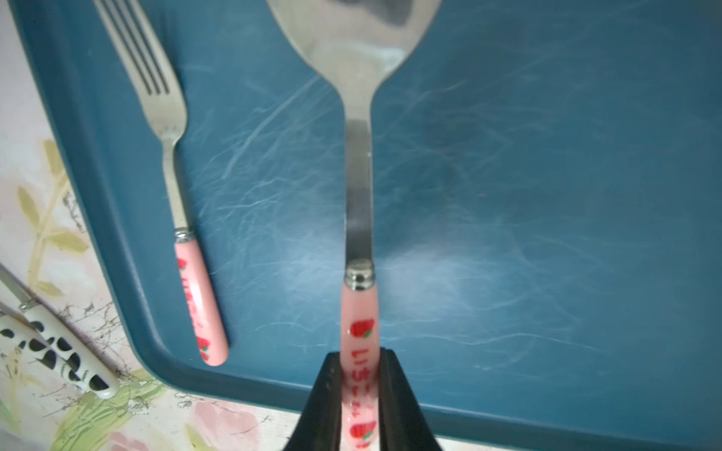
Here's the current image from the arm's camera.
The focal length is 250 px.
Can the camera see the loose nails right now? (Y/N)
N.
